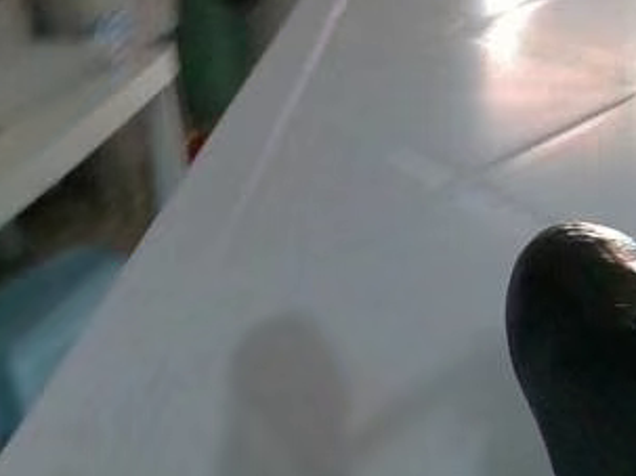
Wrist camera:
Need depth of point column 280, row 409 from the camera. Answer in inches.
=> 8.7in.
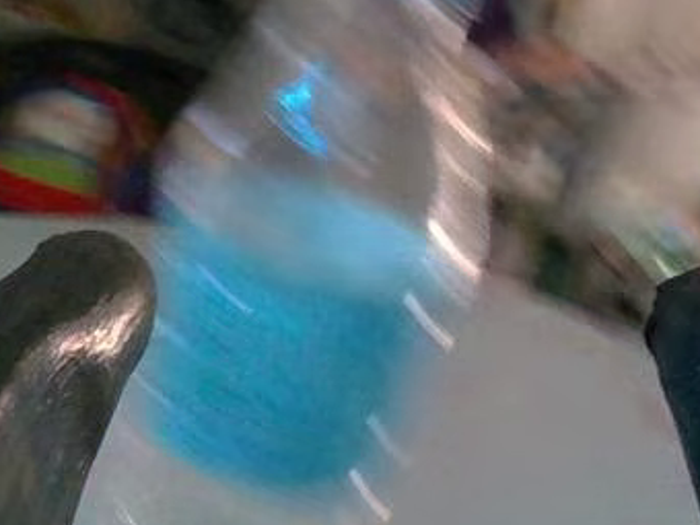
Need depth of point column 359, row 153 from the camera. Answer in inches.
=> 6.2in.
